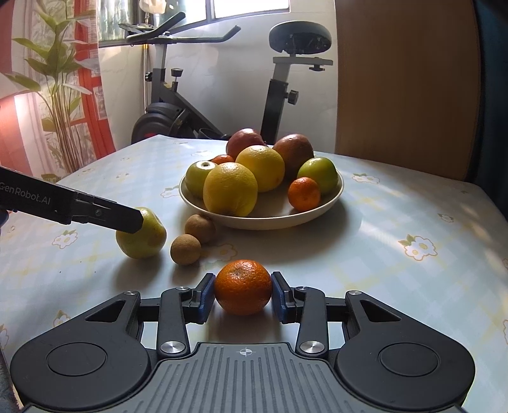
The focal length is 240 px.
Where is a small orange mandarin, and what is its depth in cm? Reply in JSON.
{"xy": [243, 286], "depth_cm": 12.3}
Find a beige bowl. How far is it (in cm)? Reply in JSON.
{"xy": [318, 213], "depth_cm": 21.3}
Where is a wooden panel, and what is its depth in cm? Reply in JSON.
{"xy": [397, 80], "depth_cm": 31.4}
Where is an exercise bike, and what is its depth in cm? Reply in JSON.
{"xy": [279, 96], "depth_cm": 73.6}
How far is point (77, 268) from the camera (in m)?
0.20
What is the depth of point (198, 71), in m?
1.08
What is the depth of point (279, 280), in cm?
12.3
